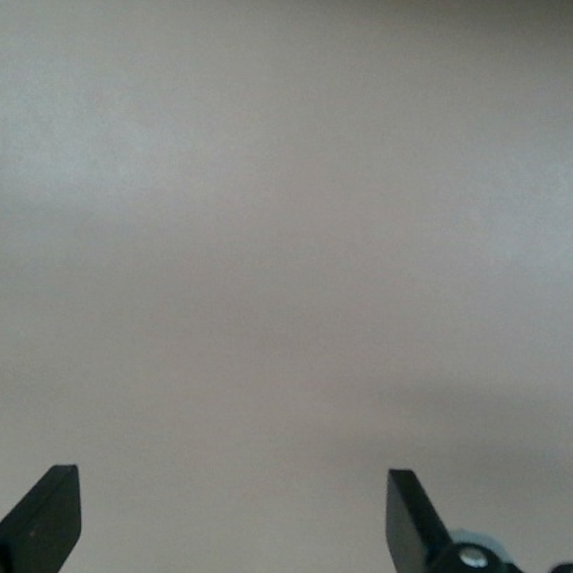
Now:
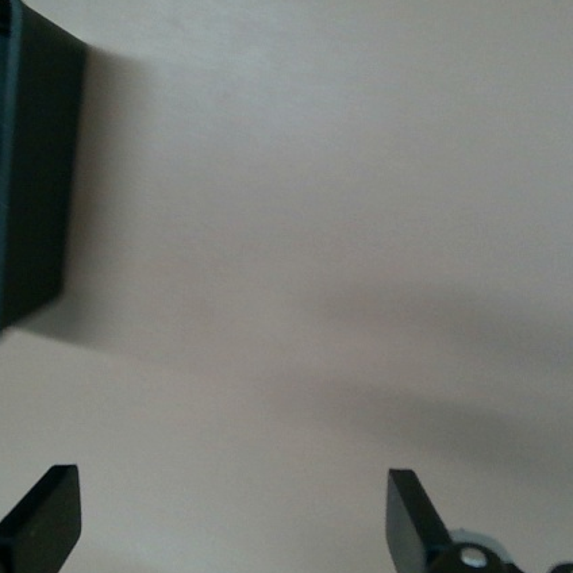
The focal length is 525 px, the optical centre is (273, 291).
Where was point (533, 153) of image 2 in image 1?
[180, 195]
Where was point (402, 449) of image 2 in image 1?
[122, 415]
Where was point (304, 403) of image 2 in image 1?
[47, 387]
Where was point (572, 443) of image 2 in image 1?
[240, 397]
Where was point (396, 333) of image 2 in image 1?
[107, 326]
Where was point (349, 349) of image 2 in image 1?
[75, 342]
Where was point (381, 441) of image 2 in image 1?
[107, 411]
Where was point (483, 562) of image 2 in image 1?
on the gripper
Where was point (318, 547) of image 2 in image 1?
hidden
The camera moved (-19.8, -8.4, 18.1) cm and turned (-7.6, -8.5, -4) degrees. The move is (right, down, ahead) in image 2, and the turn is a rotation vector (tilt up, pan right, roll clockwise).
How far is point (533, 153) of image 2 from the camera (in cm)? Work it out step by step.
Same point in image 1: (180, 195)
Lens distortion: small
Without the rotation = (180, 195) rotated by (7.6, 8.5, 4) degrees = (267, 119)
Parallax in x = 267 - 533 = -266 px
Pixels from centre = 267 - 273 = -6 px
Depth = (focal length * move right - pixels from centre * move ahead) / parallax = (525 * (-19.8) - (-6) * 18.1) / (-266) = (-10395 - (-108.6)) / (-266) = -10286.4 / (-266) = 38.7 cm
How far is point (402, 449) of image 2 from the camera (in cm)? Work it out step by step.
Same point in image 1: (122, 415)
Lens distortion: small
Without the rotation = (122, 415) rotated by (7.6, 8.5, 4) degrees = (200, 333)
Parallax in x = 200 - 402 = -202 px
Pixels from centre = 200 - 273 = -73 px
Depth = (focal length * move right - pixels from centre * move ahead) / parallax = (525 * (-19.8) - (-73) * 18.1) / (-202) = (-10395 - (-1321.3)) / (-202) = -9073.7 / (-202) = 44.9 cm
